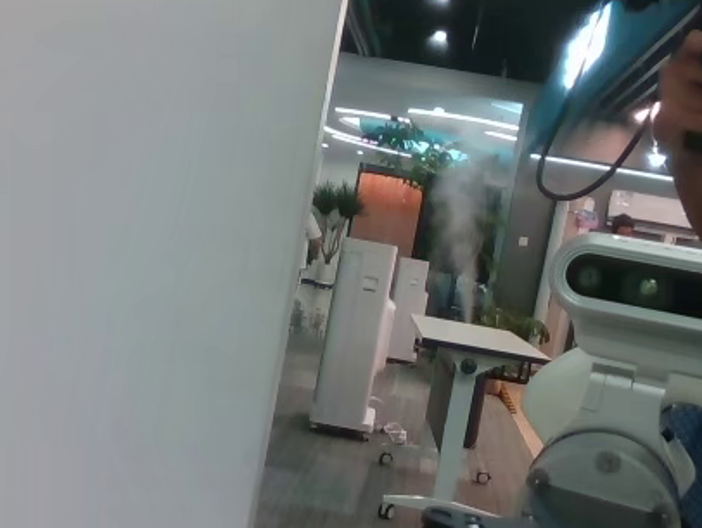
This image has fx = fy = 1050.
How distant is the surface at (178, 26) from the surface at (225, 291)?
The segment joining the surface at (225, 291) and the surface at (178, 26) has a length of 188 millimetres.

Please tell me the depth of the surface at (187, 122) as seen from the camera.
Measured from the camera, the surface at (187, 122) is 746 millimetres away.

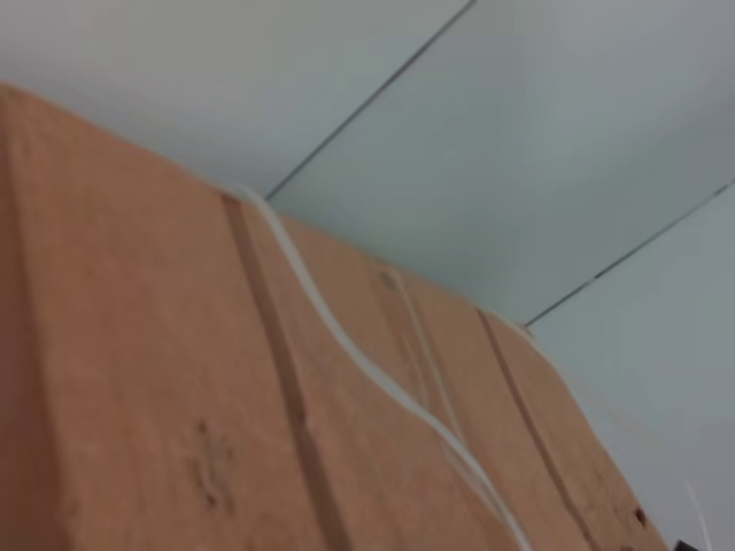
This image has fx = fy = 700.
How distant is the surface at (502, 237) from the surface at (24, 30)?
The segment joining the surface at (24, 30) and the surface at (502, 237) has a length of 519 millimetres.

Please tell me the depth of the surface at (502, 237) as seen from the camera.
Measured from the camera, the surface at (502, 237) is 806 millimetres away.

